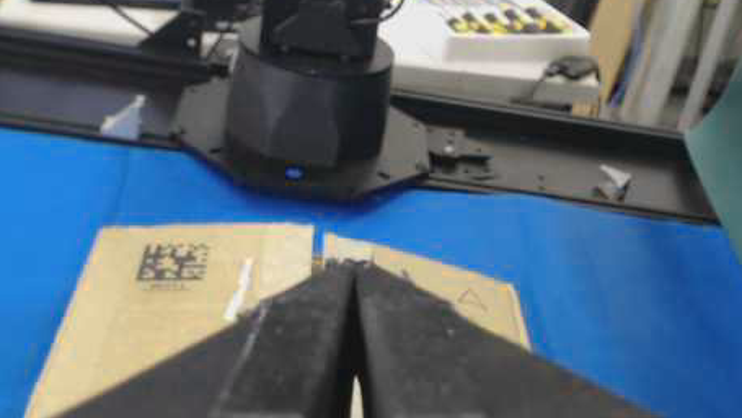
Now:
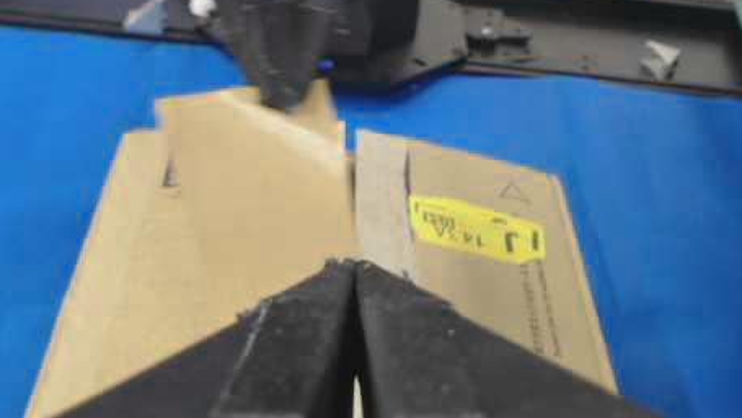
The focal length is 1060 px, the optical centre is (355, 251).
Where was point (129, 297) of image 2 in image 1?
[101, 383]
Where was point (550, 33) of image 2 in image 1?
[509, 154]
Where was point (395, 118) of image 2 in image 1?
[359, 227]
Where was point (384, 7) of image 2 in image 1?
[351, 122]
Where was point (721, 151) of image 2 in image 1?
[669, 270]
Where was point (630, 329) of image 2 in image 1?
out of view
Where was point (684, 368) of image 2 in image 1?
out of view
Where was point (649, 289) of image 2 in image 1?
hidden
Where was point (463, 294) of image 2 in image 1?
hidden
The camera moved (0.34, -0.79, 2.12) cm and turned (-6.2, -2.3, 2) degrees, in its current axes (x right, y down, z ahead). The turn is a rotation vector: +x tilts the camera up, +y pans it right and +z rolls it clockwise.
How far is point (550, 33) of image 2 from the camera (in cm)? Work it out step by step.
Match in image 1: (509, 154)
Lens distortion: small
With the camera's turn undone = (509, 154) rotated by (6.2, 2.3, -2) degrees = (550, 29)
Disparity in y = 29 - 33 = -4 px, too small to triangulate
Depth by eye: about 87.6 cm
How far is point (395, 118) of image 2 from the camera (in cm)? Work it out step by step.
Match in image 1: (359, 227)
Lens distortion: small
With the camera's turn undone = (359, 227) rotated by (6.2, 2.3, -2) degrees = (399, 111)
Disparity in y = 111 - 118 = -7 px, too small to triangulate
Depth by eye: about 72.8 cm
